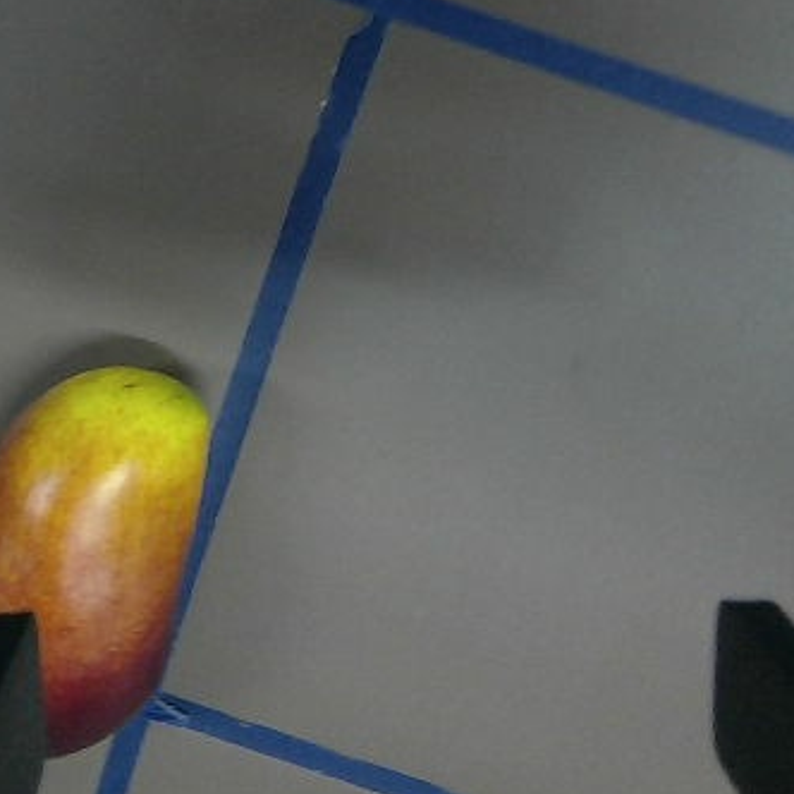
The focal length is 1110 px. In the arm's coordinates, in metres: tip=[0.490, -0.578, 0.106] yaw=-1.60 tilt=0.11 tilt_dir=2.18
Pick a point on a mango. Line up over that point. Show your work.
Mango: pixel (82, 515)
Spot straight below the gripper: (381, 350)
Error right in the picture ≈ -0.077 m
Error up in the picture ≈ -0.037 m
Picture right, in the arm's axes = (cos(yaw), sin(yaw)) = (cos(-1.60), sin(-1.60)) = (-0.029, -1.000)
Picture up, in the arm's axes = (-sin(yaw), cos(yaw)) = (1.000, -0.029)
Move = error right · picture right + error up · picture up = -0.077 · (-0.029, -1.000) + (-0.037) · (1.000, -0.029) = (-0.035, 0.078) m
Goal = tip + move = (0.490, -0.578) + (-0.035, 0.078) = (0.455, -0.500) m
Length of the move = √((-0.035)² + 0.078²) = 0.085 m
Already lined up (within 0.02 m)? 0.085 ≥ 0.02, so no
